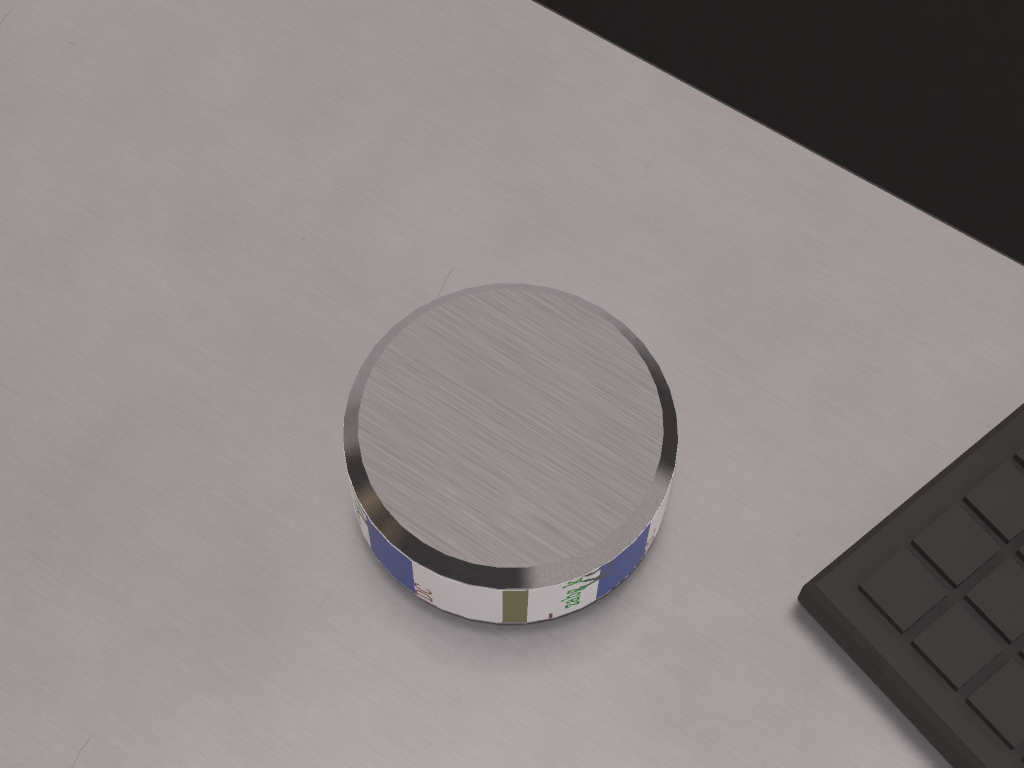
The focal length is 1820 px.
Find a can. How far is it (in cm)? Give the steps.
Pixel: (510, 452)
Opposite edges: (504, 284), (518, 622)
Size in pixels = √((518 − 504)² + (622 − 284)²) = 338 px
True size ≈ 8.7 cm
Depth = focal length × true size ÷ size in pixels = 1820 × 8.7 ÷ 338 = 46.8 cm
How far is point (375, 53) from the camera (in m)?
0.550
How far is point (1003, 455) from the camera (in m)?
0.479
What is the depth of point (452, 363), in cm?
46.6
